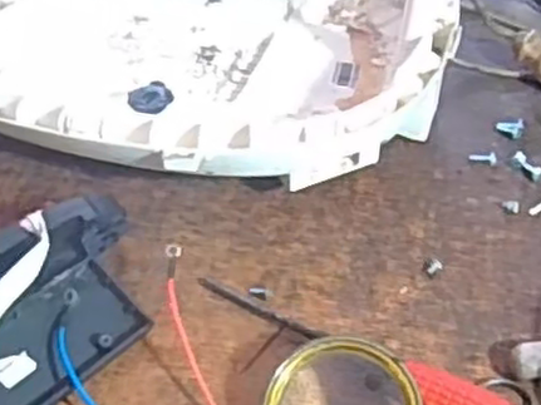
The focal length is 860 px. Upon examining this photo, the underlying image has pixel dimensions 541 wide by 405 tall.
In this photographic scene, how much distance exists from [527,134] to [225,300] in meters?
0.225

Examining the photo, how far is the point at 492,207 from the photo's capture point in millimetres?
485

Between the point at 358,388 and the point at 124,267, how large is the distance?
0.460ft

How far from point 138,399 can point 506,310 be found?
188 millimetres

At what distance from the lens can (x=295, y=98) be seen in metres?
0.527

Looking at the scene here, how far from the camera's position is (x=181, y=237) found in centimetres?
46.6

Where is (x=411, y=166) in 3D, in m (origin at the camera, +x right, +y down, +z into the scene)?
(0.083, -0.021, 0.509)

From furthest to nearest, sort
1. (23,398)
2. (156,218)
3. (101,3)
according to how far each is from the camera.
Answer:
1. (101,3)
2. (156,218)
3. (23,398)

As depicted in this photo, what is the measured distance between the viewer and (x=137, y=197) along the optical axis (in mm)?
491

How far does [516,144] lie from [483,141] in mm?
20

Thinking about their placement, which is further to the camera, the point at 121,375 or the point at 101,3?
the point at 101,3

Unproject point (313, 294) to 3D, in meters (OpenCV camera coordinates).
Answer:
(0.022, 0.047, 0.437)

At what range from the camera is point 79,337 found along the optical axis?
1.328 ft

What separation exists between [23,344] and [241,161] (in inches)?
5.56

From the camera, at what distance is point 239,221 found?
478 millimetres

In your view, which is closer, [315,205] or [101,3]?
[315,205]

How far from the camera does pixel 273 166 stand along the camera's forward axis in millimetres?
450

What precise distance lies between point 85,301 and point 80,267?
0.055 ft

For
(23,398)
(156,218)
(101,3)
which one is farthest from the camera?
(101,3)

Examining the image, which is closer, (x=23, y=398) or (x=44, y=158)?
(x=23, y=398)

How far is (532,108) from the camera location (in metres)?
0.552

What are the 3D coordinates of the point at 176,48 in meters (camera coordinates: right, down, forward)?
(-0.064, -0.104, 0.591)

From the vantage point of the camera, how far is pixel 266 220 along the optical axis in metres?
0.478
